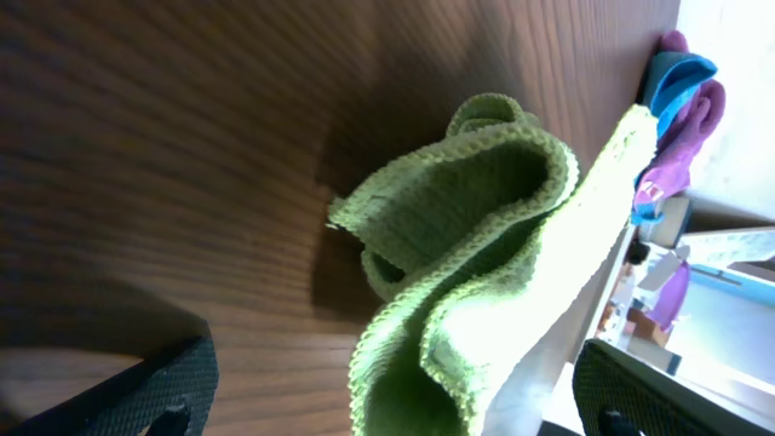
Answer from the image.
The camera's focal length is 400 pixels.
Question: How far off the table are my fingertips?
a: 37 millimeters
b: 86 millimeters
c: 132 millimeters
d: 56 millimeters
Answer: a

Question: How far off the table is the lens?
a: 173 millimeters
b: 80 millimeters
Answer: b

